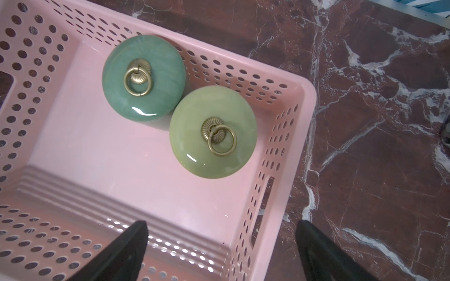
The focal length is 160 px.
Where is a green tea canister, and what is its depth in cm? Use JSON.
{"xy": [143, 102], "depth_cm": 14.2}
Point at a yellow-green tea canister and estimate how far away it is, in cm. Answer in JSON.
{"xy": [194, 150], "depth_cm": 13.6}
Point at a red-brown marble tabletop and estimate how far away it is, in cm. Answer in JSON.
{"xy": [365, 146], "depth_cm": 22.9}
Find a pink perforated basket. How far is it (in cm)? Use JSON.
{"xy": [305, 95], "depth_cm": 15.1}
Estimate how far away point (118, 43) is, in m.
0.209
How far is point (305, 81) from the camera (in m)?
0.151
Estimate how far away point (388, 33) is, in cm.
24.4
